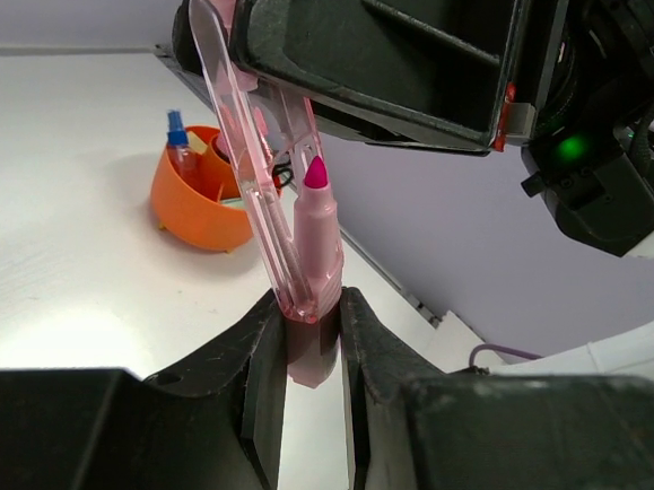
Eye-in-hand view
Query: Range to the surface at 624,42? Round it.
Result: 7 in
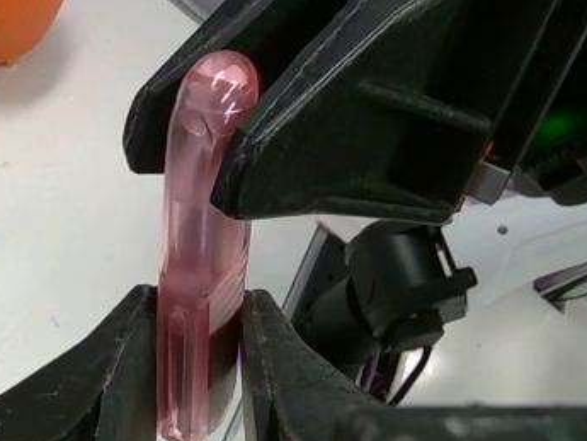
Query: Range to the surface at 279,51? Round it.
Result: 6 in
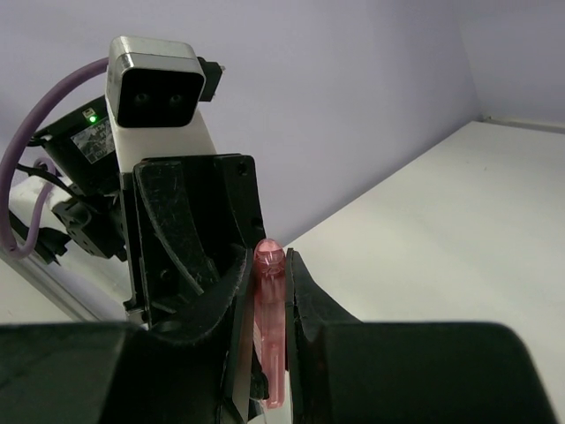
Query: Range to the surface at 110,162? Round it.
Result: 10 in
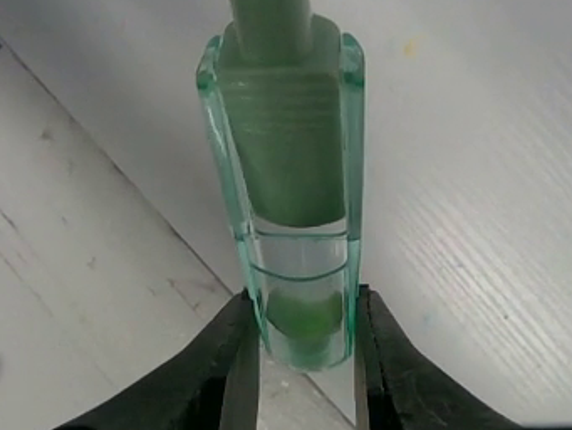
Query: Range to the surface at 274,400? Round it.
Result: 13 in
